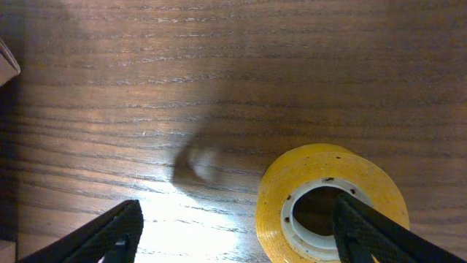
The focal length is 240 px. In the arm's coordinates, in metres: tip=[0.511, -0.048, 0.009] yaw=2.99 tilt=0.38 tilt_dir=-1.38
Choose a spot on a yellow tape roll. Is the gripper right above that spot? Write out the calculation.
Yellow tape roll: pixel (300, 172)
Where the gripper would land: (236, 200)
Offset right in the picture ≈ 0.027 m
Offset up in the picture ≈ 0.019 m
Picture right, in the arm's axes = (cos(yaw), sin(yaw)) = (cos(2.99), sin(2.99)) = (-0.989, 0.151)
Picture up, in the arm's axes = (-sin(yaw), cos(yaw)) = (-0.151, -0.989)
Move = offset right * picture right + offset up * picture up = 0.027 * (-0.989, 0.151) + 0.019 * (-0.151, -0.989) = (-0.030, -0.015) m
Target = tip + move = (0.511, -0.048) + (-0.030, -0.015) = (0.481, -0.063) m
Distance to move = sqrt((-0.030)^2 + (-0.015)^2) = 0.034 m
Lined up (within 0.02 m)? 0.034 >= 0.02, so no
